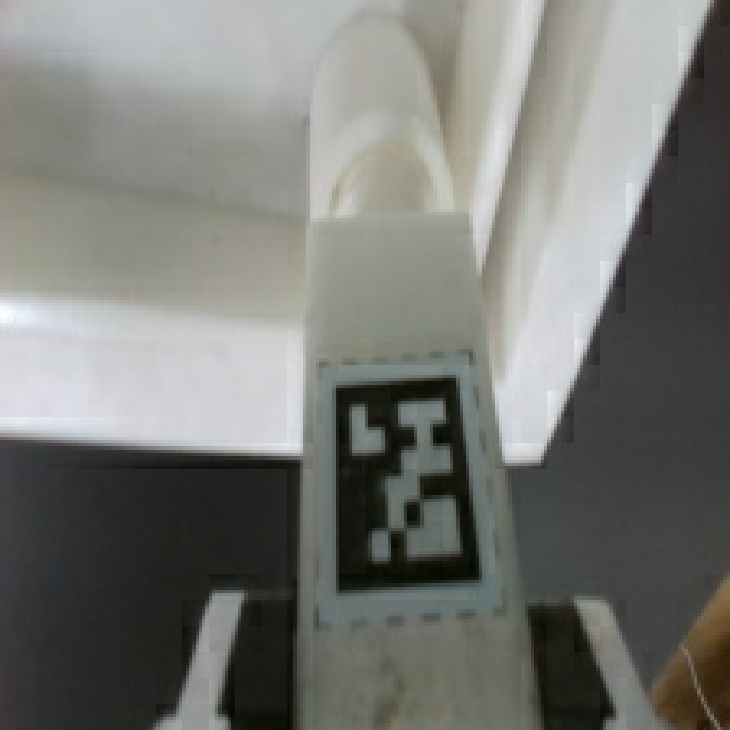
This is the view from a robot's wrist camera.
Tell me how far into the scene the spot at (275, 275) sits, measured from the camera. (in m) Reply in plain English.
It's about 0.130 m away.
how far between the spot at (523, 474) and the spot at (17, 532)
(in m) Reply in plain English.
About 0.191 m, straight-line.
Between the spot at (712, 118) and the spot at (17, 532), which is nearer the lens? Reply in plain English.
The nearer one is the spot at (712, 118).
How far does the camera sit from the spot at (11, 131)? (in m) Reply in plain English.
It's 0.124 m away.
